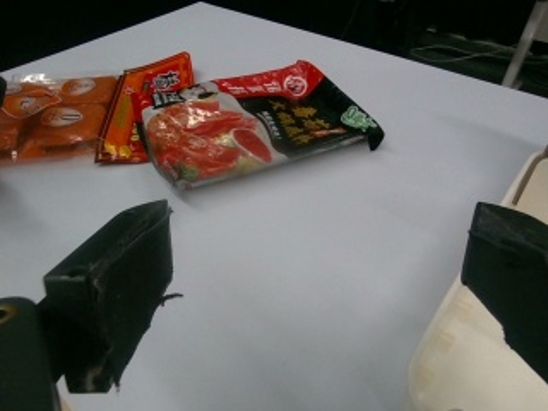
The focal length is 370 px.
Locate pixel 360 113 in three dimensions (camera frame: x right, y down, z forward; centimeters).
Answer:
(8.0, -8.5, 34.3)

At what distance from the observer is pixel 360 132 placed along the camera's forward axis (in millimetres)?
329

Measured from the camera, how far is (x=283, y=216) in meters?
0.295

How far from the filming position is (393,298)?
239mm

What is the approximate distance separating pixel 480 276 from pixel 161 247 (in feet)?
0.244

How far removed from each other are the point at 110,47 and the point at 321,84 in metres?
0.345

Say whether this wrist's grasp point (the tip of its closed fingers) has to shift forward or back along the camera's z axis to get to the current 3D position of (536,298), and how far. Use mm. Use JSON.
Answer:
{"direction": "back", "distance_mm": 42}

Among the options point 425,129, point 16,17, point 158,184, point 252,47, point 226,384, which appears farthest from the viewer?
point 16,17

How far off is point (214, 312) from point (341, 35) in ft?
5.131

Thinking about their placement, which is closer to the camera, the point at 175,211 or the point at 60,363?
the point at 60,363

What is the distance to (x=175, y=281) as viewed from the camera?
256 mm

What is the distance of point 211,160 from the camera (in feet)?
1.000

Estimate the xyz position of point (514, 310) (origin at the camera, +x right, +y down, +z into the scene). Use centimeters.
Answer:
(5.0, 2.2, 7.6)

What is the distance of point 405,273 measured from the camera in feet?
0.827

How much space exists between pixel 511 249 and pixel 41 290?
0.278 m

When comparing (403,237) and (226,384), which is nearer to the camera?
(226,384)

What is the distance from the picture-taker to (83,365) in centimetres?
6.7

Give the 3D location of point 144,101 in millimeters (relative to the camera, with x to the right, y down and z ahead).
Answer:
(-123, -99, 357)

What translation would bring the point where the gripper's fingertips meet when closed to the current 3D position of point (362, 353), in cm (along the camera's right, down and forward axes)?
(4.1, 8.0, 10.3)

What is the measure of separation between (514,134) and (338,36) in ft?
4.484

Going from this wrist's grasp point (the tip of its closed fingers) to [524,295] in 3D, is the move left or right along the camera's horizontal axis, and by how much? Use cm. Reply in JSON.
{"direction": "right", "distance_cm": 3.9}

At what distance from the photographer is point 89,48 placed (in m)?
0.546

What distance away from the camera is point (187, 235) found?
0.285 metres

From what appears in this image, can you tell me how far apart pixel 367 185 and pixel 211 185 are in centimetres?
13.3

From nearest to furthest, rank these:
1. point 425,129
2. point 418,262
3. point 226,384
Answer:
point 226,384 < point 418,262 < point 425,129

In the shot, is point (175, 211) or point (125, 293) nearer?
point (125, 293)

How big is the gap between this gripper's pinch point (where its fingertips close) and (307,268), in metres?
0.152
